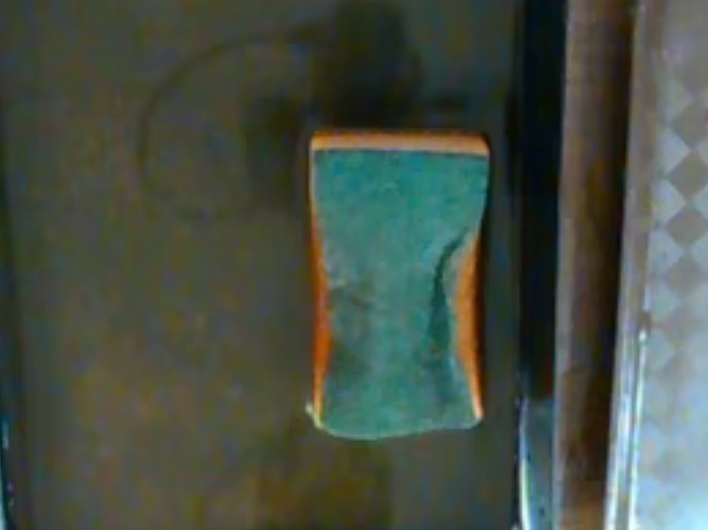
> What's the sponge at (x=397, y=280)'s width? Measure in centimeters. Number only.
5.5
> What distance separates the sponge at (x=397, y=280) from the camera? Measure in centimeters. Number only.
27.8
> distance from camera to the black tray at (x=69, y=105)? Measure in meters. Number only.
0.288
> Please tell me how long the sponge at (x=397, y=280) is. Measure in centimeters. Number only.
9.9
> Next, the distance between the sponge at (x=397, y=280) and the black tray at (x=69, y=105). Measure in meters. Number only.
0.121
